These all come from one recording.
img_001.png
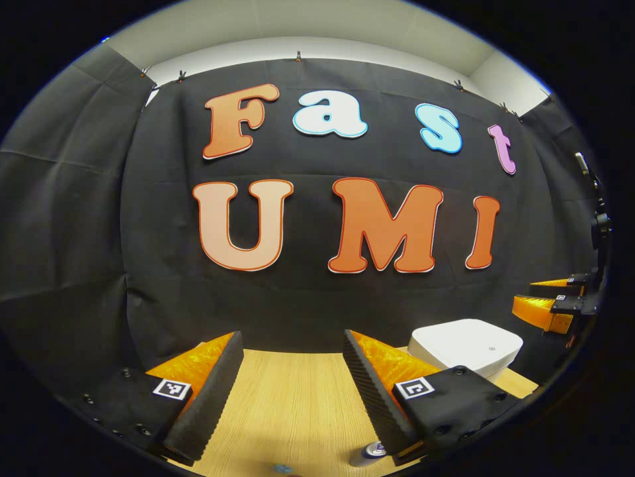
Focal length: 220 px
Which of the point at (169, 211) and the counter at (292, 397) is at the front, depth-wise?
The counter at (292, 397), by the look of it.
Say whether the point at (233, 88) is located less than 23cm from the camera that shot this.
no
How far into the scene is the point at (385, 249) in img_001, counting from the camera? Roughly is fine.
Maybe 57cm.
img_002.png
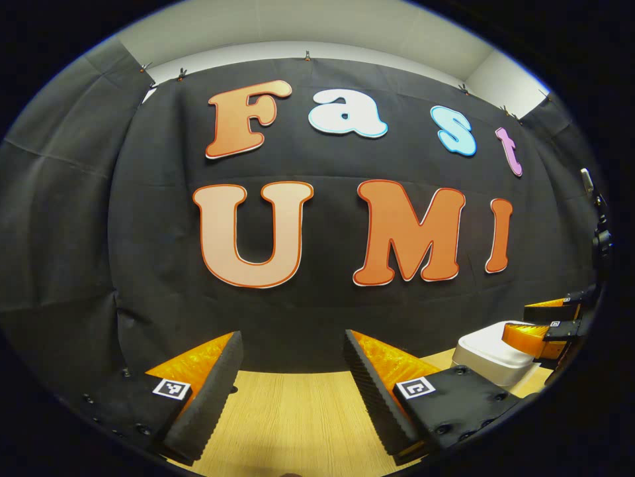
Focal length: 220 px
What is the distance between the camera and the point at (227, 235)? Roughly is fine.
46cm or so.
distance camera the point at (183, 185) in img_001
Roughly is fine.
It's about 56cm away.
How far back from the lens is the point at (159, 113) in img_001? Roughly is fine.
Around 51cm.
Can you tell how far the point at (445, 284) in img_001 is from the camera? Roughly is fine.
About 60cm.
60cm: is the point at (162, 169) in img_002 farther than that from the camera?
no
